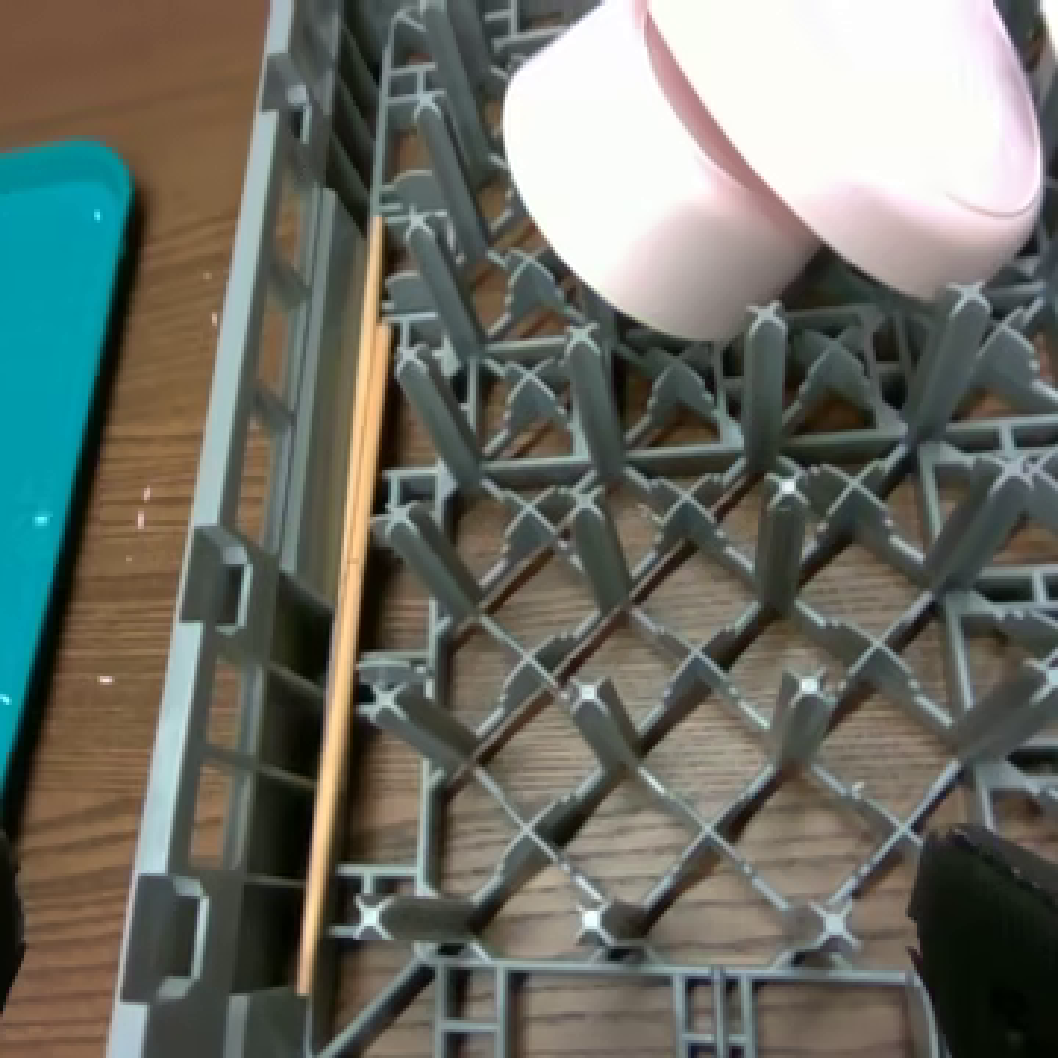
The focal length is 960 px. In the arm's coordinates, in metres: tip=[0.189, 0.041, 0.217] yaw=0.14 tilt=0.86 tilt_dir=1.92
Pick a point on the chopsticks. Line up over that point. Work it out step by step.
Chopsticks: pixel (345, 618)
Where the gripper would land: (619, 913)
Offset right in the picture ≈ -0.093 m
Offset up in the picture ≈ 0.096 m
Picture right, in the arm's axes = (cos(yaw), sin(yaw)) = (cos(0.14), sin(0.14)) = (0.990, 0.140)
Picture up, in the arm's axes = (-sin(yaw), cos(yaw)) = (-0.140, 0.990)
Move = offset right × picture right + offset up × picture up = -0.093 × (0.990, 0.140) + 0.096 × (-0.140, 0.990) = (-0.106, 0.082) m
New position = tip + move = (0.189, 0.041) + (-0.106, 0.082) = (0.083, 0.123) m
Distance to move = √((-0.106)² + 0.082²) = 0.134 m
Lined up already (within 0.02 m)? 0.134 ≥ 0.02, so no
